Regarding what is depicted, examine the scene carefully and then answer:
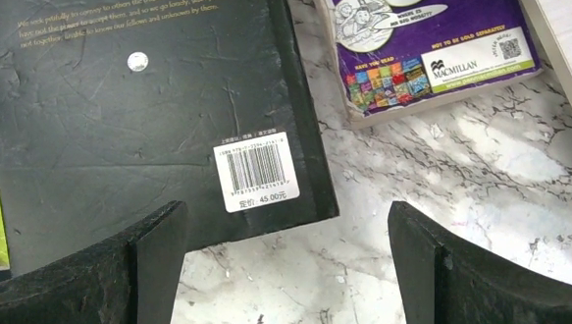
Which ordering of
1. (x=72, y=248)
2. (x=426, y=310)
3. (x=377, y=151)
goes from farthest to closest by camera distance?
1. (x=377, y=151)
2. (x=72, y=248)
3. (x=426, y=310)

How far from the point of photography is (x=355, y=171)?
0.303 m

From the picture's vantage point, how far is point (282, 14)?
209 mm

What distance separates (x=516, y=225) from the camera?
0.278 metres

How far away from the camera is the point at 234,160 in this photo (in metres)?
0.201

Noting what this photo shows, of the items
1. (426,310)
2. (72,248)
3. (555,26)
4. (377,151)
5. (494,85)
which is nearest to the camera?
(426,310)

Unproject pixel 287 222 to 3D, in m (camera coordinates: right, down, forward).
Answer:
(0.001, 0.028, 0.199)

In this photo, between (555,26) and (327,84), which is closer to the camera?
(555,26)

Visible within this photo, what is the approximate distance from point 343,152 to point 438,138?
0.219 ft

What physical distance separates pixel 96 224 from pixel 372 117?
17.3cm

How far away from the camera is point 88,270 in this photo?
0.283 ft

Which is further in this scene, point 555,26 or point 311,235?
point 311,235

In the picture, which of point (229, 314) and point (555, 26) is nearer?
point (555, 26)

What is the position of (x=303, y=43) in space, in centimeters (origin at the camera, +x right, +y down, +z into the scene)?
(1.4, -8.9, 32.0)

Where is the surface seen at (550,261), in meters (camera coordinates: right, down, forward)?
(0.176, 0.066, 0.272)

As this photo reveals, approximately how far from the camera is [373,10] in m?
0.285

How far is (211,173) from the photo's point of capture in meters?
0.200

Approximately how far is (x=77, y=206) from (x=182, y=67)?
0.265 ft

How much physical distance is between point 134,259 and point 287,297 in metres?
0.220

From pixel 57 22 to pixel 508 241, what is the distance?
29.6 centimetres

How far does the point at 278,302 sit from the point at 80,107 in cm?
18.6

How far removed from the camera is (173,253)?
0.131m

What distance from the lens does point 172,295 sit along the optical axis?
130 millimetres
